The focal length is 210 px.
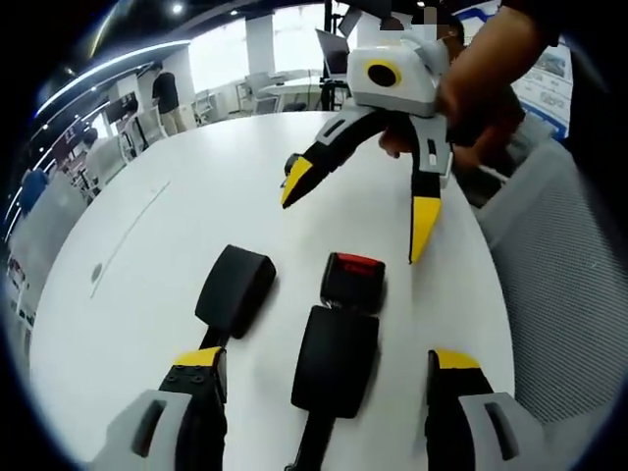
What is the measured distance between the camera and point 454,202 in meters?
0.259

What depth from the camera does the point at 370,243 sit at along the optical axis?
8.36 inches

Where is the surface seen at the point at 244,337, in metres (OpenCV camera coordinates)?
(-0.065, 0.073, 0.153)

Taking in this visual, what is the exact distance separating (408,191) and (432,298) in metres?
0.164

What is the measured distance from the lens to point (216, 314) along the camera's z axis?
14.3 centimetres

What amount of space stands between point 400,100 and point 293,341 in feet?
0.720

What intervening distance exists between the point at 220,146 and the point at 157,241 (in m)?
0.310

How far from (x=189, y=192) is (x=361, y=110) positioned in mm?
295

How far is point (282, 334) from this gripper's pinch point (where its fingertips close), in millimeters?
56

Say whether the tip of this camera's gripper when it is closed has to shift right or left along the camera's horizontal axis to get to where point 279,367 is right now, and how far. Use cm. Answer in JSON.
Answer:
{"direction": "left", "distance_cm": 3.7}

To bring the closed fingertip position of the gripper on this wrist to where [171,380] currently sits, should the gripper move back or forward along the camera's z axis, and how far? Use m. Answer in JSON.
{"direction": "back", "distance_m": 0.057}

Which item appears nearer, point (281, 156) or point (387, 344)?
point (387, 344)

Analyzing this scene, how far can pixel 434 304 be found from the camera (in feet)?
0.545

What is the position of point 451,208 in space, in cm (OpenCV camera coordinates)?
(18.3, -5.8, 24.9)

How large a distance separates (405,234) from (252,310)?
177 mm

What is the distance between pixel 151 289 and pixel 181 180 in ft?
0.829

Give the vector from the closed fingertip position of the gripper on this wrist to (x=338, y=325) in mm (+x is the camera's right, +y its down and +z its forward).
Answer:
(7, -8, 14)

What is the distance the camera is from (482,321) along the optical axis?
0.489 ft

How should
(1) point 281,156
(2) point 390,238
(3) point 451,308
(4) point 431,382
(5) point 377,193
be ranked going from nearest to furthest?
(4) point 431,382
(3) point 451,308
(2) point 390,238
(5) point 377,193
(1) point 281,156

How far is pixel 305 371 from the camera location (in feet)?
0.376

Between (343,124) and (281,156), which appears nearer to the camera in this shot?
(343,124)

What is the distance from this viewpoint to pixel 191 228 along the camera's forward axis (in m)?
0.236

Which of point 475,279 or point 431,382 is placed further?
point 475,279

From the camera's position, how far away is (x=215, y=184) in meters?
0.298

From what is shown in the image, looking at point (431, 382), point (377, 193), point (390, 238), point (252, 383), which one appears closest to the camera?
point (431, 382)

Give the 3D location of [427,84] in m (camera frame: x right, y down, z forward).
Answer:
(0.082, -0.129, 0.108)

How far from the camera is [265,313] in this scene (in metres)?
0.167
